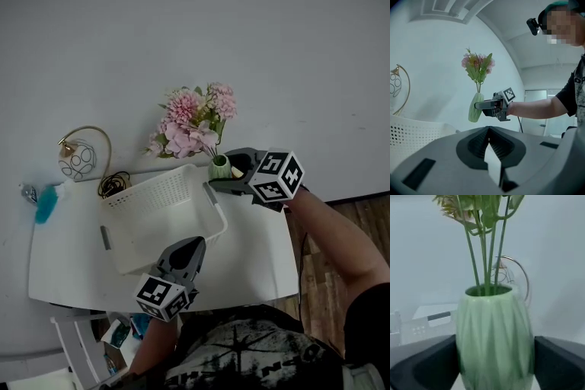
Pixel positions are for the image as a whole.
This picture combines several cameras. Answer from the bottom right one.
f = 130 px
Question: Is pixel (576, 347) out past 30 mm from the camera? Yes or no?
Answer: Yes

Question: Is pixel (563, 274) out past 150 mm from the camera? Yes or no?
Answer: Yes

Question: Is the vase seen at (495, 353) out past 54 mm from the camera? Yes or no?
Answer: Yes

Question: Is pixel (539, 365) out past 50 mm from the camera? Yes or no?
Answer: Yes

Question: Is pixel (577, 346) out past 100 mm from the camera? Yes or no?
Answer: No

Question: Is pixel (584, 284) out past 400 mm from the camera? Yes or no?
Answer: No

